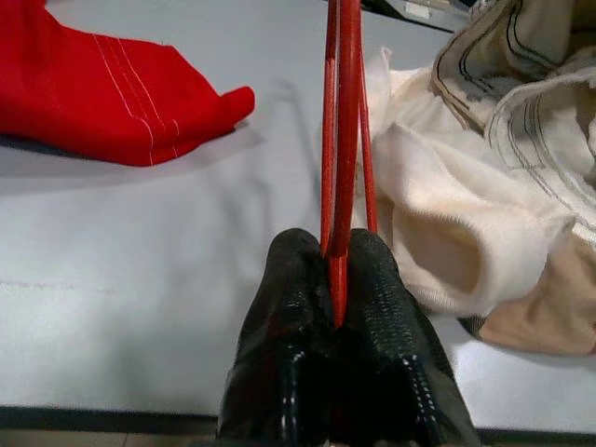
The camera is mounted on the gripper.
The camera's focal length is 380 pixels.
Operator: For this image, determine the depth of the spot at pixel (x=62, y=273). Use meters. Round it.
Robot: Around 0.15 meters.
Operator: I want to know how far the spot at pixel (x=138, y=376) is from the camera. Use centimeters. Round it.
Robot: Around 13 centimeters.
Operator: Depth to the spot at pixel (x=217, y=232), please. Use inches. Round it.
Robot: Around 7 inches.
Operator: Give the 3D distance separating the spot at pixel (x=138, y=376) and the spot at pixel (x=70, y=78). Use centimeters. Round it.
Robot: Around 18 centimeters.
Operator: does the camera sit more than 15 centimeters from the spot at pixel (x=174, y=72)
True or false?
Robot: True.
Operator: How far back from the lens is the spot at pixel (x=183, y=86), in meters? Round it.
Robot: Around 0.25 meters.
